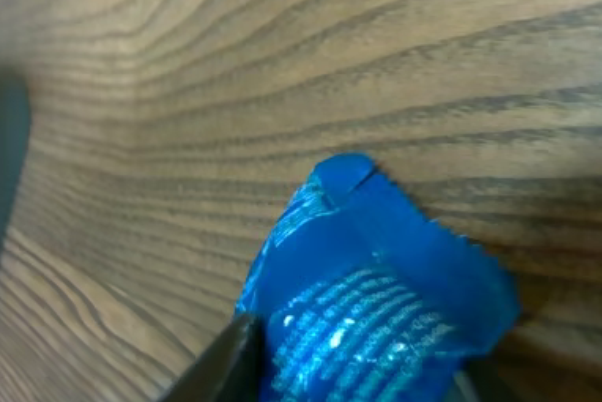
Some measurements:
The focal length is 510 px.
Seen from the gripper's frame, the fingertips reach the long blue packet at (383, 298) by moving 0.3 in right, 0.6 in up and 0.2 in back.
